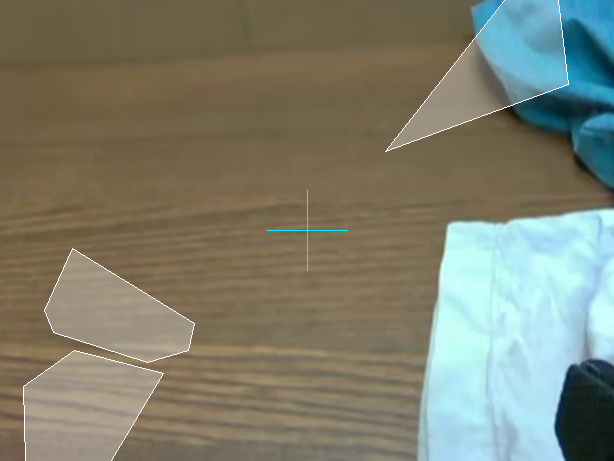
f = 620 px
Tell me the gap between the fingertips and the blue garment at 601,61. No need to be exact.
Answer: approx. 42 cm
